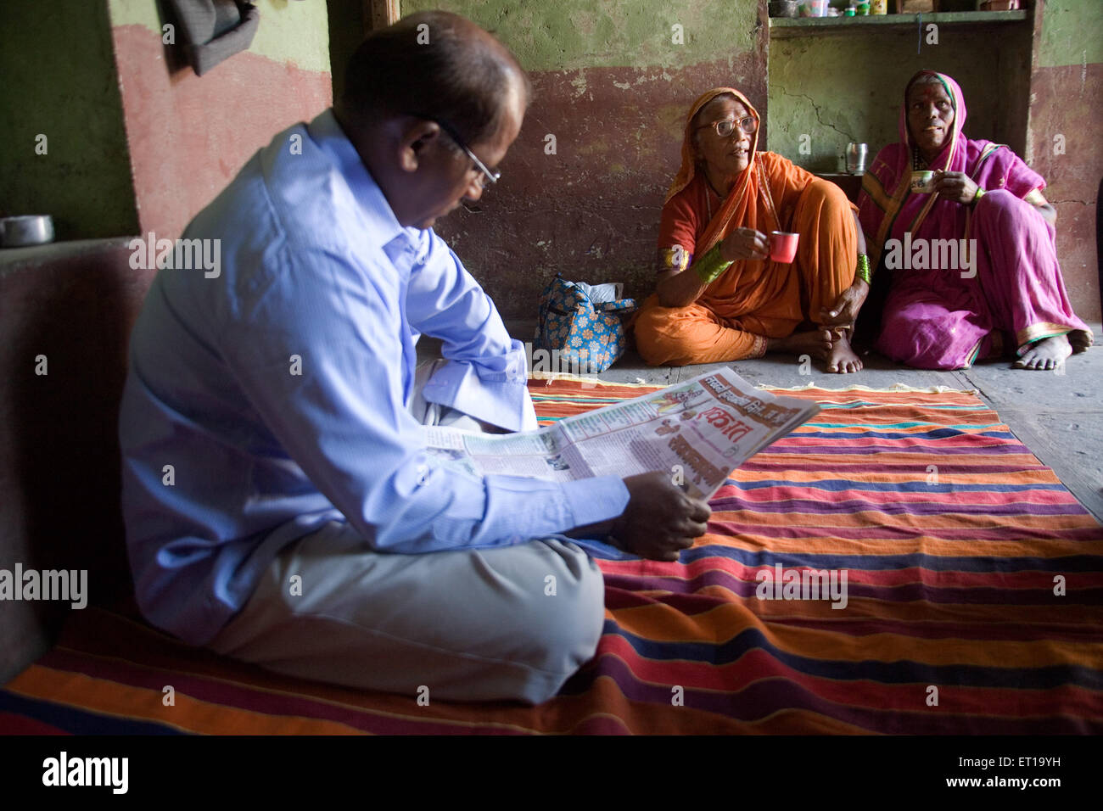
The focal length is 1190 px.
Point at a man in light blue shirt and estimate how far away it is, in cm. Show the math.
Pixel: (345, 410)
Opposite edges: (362, 45), (384, 685)
Span in the image = sqrt((384 - 362)**2 + (685 - 45)**2) = 640 px
Actual span ~ 74.4 cm
Distance = focal length * actual span / span in the image = 1190 * 74.4 / 640 = 138.3 cm
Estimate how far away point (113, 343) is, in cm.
167.9
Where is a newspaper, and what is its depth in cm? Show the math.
Pixel: (640, 437)
Opposite edges: (431, 454), (819, 407)
Span in the image = sqrt((819 - 431)**2 + (454 - 407)**2) = 391 px
Actual span ~ 55.0 cm
Distance = focal length * actual span / span in the image = 1190 * 55.0 / 391 = 167.4 cm
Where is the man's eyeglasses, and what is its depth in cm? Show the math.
Pixel: (464, 147)
Opposite edges: (417, 113), (495, 182)
Span in the image = sqrt((495 - 417)**2 + (182 - 113)**2) = 104 px
Actual span ~ 12.3 cm
Distance = focal length * actual span / span in the image = 1190 * 12.3 / 104 = 140.7 cm
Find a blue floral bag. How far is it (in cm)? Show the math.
Pixel: (579, 327)
Opposite edges: (540, 301), (620, 355)
Span in the image = sqrt((620 - 540)**2 + (355 - 301)**2) = 97 px
Actual span ~ 26.7 cm
Distance = focal length * actual span / span in the image = 1190 * 26.7 / 97 = 327.6 cm
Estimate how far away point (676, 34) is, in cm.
373.4
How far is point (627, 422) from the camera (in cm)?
175.9
